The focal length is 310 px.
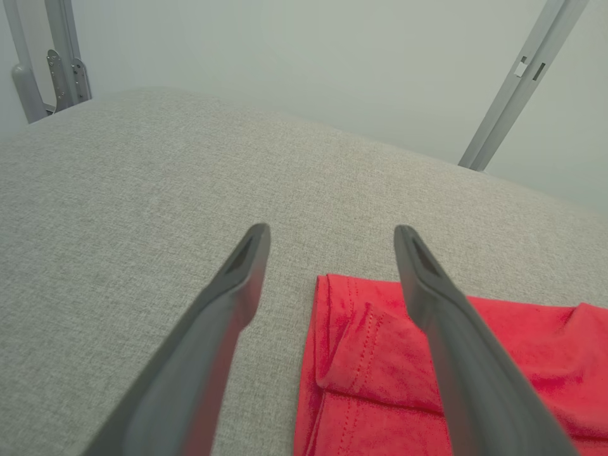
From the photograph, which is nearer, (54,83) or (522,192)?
(522,192)

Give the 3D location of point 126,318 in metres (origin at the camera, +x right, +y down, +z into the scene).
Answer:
(-0.098, 0.050, 0.176)

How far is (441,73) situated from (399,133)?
0.497ft

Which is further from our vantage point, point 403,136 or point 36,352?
point 403,136

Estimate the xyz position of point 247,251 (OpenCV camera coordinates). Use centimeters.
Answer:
(-1.6, 0.7, 9.1)

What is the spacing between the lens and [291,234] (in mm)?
240

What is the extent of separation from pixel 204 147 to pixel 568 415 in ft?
1.117

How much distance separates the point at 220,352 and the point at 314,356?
11.2 cm

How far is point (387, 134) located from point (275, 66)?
0.981 ft

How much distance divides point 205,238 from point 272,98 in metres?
0.588

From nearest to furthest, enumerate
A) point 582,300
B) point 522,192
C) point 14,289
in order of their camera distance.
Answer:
point 14,289
point 582,300
point 522,192

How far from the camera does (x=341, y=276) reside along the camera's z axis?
0.667ft

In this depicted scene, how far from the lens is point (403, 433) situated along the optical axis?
15.0 centimetres

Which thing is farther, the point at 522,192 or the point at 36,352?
the point at 522,192

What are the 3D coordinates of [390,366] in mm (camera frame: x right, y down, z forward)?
(43, 69, 152)

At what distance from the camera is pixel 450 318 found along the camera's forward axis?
0.069m

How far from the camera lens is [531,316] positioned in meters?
0.211

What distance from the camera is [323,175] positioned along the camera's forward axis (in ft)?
1.018

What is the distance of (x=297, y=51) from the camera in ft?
2.122

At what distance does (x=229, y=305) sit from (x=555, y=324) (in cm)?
24.5

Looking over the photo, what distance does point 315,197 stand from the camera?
0.917 feet

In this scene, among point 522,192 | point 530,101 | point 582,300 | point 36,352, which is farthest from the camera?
point 530,101

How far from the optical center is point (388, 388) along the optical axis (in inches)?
5.96
